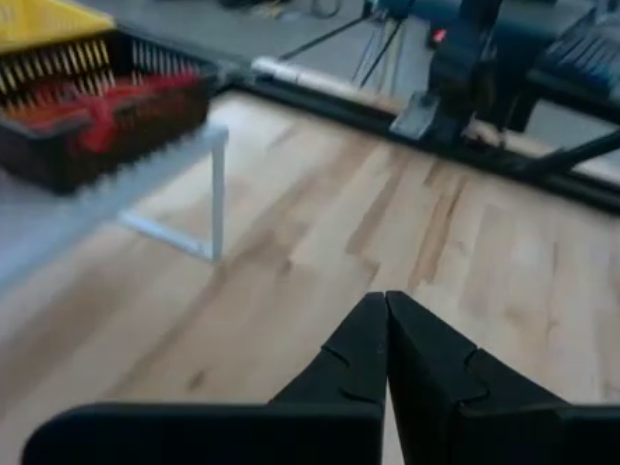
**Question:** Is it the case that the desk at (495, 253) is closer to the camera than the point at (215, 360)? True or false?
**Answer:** false

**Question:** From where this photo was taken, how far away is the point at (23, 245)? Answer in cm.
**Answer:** ~25.1 cm

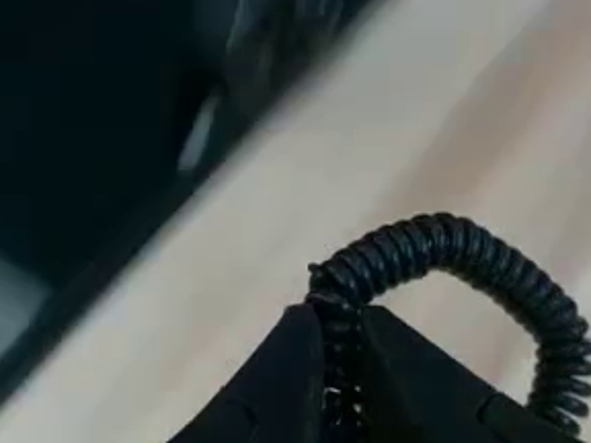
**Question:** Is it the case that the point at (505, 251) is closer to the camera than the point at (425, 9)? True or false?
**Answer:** true

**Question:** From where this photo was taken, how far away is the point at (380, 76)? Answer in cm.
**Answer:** ~27.3 cm

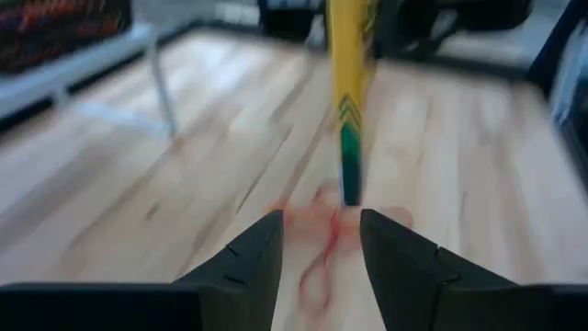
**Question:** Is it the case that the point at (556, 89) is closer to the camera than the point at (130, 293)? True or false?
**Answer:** false

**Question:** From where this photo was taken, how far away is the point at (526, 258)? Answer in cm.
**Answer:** ~28.2 cm

